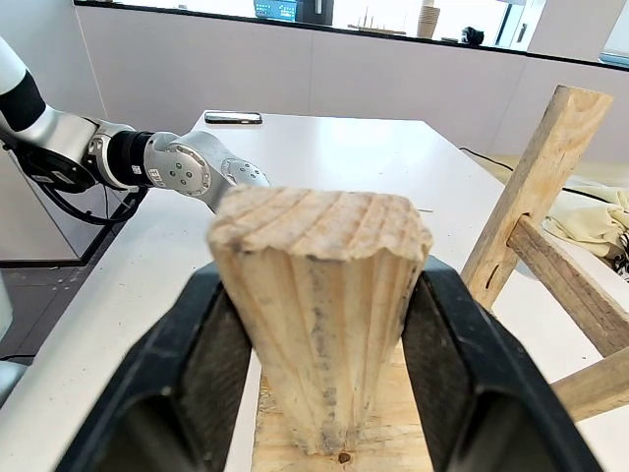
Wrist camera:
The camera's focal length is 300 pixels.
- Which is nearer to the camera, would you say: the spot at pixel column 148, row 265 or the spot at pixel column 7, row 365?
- the spot at pixel column 7, row 365
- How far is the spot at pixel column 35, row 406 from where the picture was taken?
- roughly 0.230 meters
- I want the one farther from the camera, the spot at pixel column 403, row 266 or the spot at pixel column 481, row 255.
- the spot at pixel column 481, row 255
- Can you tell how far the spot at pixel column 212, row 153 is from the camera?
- roughly 0.297 meters
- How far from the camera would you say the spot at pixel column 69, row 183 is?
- roughly 0.323 meters
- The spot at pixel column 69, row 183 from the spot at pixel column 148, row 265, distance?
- roughly 0.118 meters
